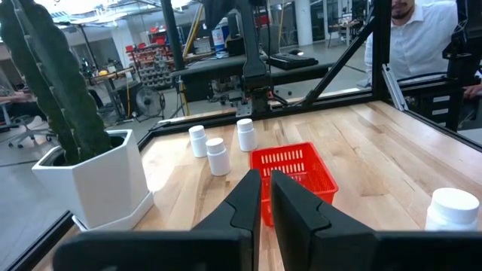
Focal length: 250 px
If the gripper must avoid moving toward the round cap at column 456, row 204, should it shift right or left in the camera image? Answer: left
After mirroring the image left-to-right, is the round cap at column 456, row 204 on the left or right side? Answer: left
